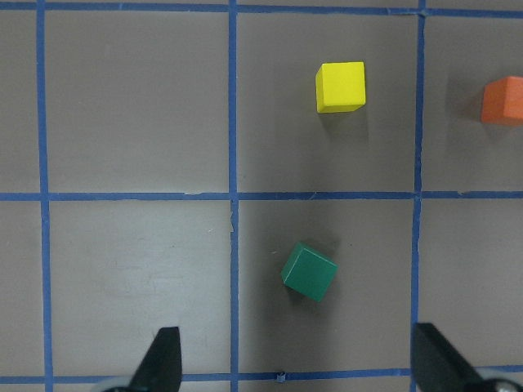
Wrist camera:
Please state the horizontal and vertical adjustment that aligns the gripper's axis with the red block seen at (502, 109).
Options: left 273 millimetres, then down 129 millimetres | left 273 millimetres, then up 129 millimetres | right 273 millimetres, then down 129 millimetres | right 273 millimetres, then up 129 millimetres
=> right 273 millimetres, then up 129 millimetres
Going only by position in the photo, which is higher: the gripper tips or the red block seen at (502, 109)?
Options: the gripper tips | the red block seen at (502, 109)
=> the red block seen at (502, 109)
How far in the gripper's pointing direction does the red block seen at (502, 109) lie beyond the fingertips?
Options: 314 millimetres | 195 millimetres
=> 314 millimetres
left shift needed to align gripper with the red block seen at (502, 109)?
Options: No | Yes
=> No
